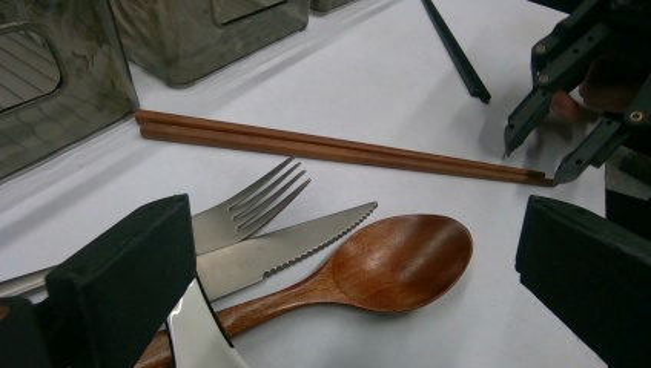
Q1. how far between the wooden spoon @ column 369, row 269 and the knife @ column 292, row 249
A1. They're about 3.5cm apart.

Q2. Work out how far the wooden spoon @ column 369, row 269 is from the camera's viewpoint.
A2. About 13.8cm.

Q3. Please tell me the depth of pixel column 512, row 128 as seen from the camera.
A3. Roughly 20.8cm.

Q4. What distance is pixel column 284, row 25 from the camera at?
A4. That's 26.9cm.

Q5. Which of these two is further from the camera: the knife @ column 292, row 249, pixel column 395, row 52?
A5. Looks like pixel column 395, row 52.

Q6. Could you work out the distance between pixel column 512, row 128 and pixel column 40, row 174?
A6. That's roughly 25.9cm.

